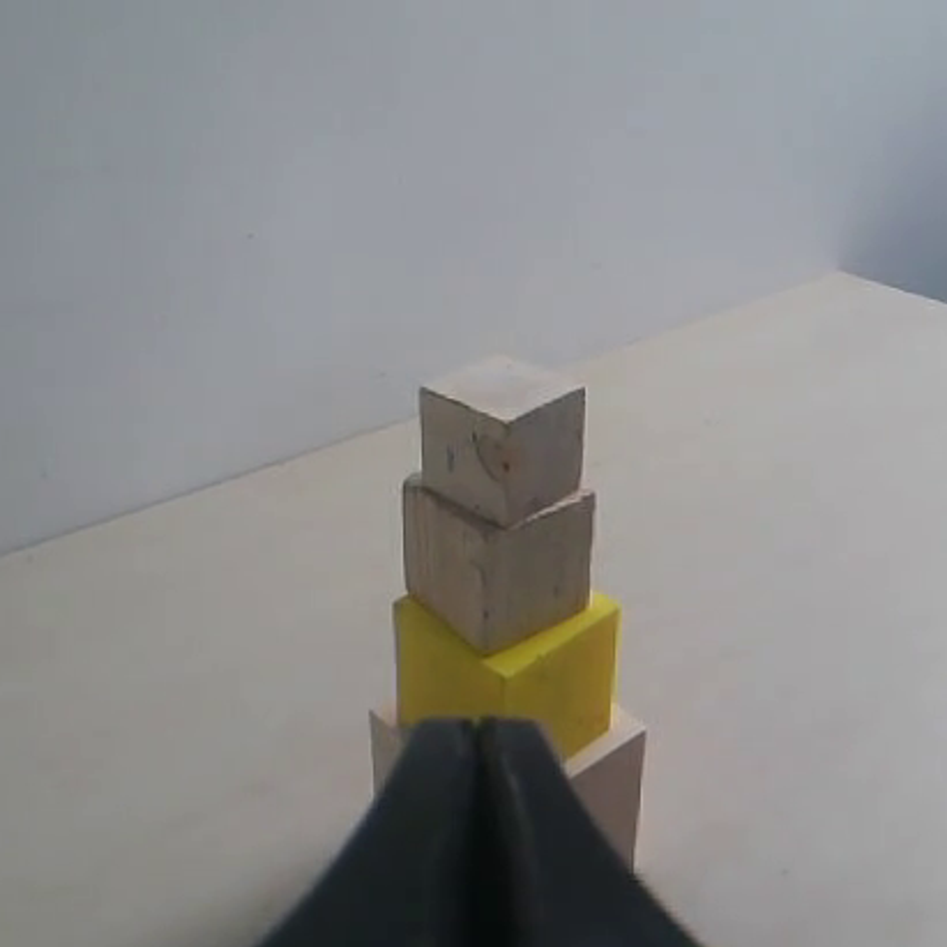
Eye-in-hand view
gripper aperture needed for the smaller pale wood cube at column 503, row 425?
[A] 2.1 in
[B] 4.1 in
A
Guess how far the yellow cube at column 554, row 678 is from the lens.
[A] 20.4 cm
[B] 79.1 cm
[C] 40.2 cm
C
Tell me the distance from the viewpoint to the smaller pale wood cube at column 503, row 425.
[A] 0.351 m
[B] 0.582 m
A
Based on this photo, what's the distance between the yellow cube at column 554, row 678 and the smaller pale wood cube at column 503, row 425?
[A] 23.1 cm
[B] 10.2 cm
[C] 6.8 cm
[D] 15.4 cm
B
